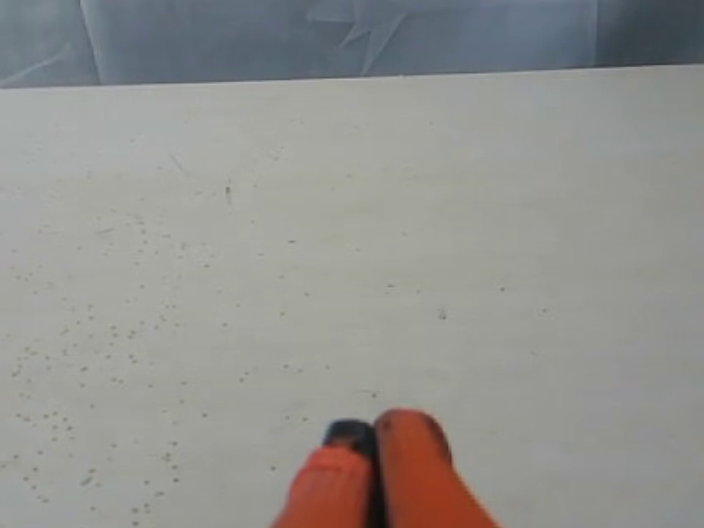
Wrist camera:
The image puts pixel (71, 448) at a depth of 0.36 m.
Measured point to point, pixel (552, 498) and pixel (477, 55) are 0.54 m apart.
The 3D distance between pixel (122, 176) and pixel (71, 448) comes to 0.24 m.
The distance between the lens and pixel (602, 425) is 0.36 m.
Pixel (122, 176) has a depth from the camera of 0.55 m.
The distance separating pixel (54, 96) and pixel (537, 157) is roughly 0.38 m.
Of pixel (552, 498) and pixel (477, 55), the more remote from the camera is pixel (477, 55).
